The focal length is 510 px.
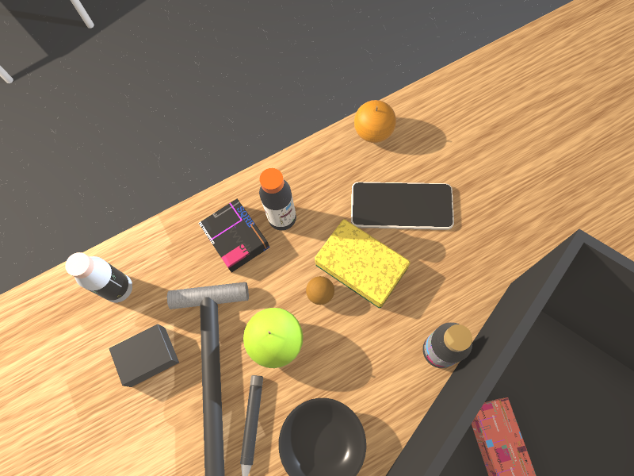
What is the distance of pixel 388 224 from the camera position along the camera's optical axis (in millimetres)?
753

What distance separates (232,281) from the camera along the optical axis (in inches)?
29.21

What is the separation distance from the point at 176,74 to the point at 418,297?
1581mm

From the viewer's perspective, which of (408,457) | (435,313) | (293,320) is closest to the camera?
(408,457)

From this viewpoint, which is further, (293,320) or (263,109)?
(263,109)

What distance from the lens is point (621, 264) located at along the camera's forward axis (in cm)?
50.3

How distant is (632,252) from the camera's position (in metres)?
0.731

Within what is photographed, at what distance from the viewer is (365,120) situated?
0.761 metres

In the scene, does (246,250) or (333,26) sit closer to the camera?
(246,250)

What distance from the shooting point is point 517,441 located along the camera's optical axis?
615mm

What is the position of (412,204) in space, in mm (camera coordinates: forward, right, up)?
(762, 143, 50)

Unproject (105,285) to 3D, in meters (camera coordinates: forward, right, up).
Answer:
(0.672, -0.278, -0.062)

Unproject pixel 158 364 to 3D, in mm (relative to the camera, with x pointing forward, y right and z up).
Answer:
(674, -210, -167)

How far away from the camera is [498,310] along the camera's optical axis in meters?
0.662

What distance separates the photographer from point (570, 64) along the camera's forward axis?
0.842 metres

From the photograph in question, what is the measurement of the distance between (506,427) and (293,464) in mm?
267

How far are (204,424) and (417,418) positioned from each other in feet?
0.910

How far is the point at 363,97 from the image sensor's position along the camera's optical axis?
1888 mm

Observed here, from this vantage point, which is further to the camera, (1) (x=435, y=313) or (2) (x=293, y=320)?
(1) (x=435, y=313)

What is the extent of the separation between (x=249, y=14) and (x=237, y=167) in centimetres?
68.2

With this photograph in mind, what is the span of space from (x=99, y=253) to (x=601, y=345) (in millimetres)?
717

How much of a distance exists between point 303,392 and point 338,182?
31.4 centimetres

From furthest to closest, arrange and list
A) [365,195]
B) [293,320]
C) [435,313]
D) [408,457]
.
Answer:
1. [365,195]
2. [435,313]
3. [293,320]
4. [408,457]
